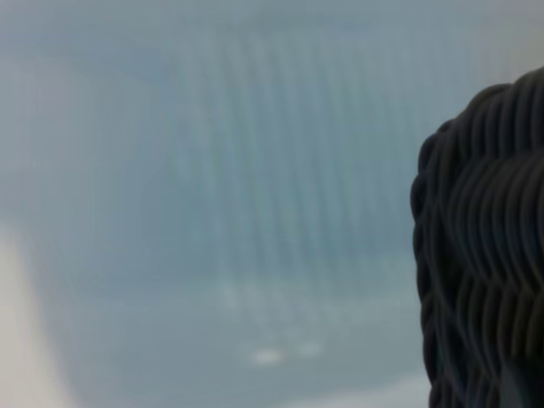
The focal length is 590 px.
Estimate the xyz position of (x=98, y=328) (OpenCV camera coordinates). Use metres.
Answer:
(-0.080, 0.057, 0.282)

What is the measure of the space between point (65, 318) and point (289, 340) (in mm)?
112

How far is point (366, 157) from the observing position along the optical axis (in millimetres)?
337

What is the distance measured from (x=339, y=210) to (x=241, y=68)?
0.094 m

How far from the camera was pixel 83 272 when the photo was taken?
0.282 metres

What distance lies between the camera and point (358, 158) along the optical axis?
13.14 inches

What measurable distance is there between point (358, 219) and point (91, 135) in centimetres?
14.8

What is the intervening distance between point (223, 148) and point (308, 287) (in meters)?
0.088

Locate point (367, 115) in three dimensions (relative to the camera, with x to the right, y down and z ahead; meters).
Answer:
(0.055, -0.051, 0.336)

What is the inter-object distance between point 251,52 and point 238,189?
0.076m

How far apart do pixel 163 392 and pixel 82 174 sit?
0.363 feet

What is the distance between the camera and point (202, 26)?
32.1 cm

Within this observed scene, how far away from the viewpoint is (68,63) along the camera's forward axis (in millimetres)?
293

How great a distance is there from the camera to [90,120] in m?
0.293

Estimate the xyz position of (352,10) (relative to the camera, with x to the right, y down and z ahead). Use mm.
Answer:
(46, -110, 335)

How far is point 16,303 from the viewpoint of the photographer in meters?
0.270

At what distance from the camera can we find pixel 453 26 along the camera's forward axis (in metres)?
0.366

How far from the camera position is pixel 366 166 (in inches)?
13.27
